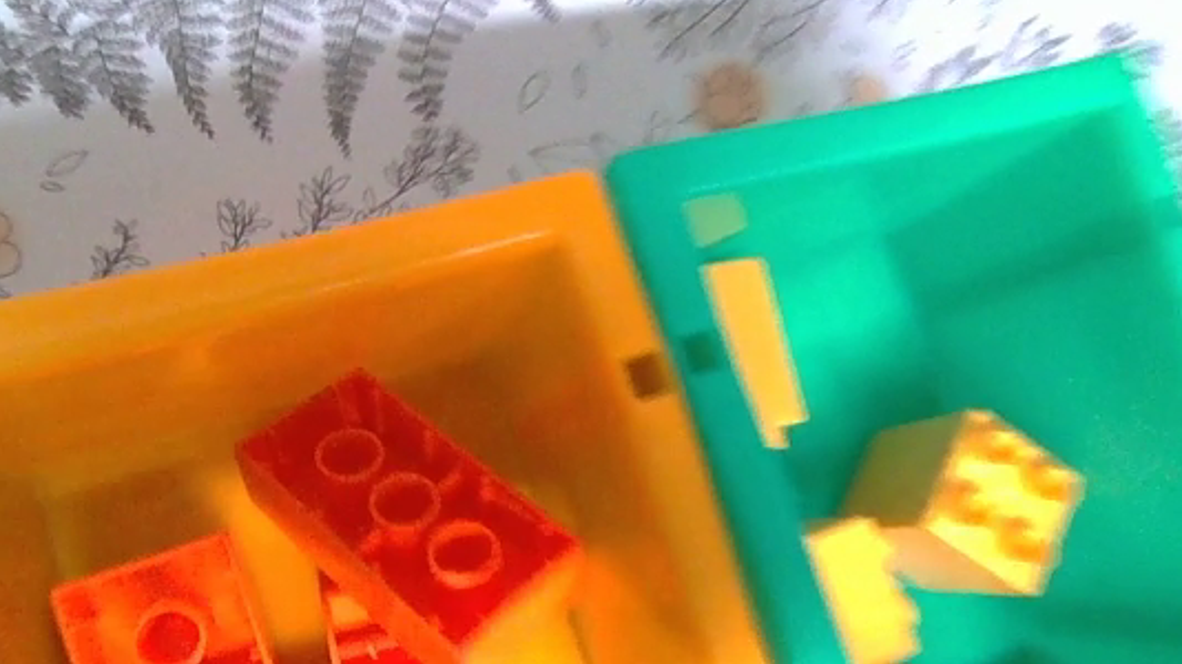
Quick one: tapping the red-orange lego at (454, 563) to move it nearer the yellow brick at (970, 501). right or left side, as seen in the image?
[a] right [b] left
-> [b] left
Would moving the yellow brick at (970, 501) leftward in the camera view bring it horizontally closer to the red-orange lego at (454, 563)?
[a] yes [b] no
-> [a] yes
